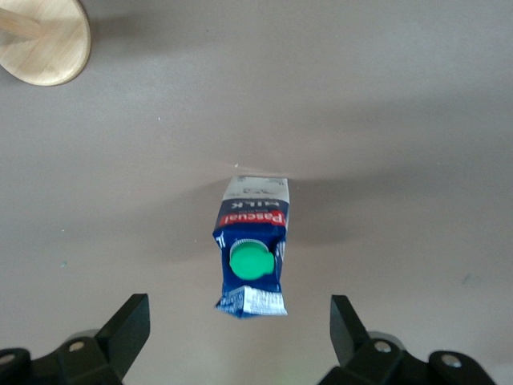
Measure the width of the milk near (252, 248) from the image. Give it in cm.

5.6 centimeters.

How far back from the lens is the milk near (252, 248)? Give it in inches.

9.9 inches.

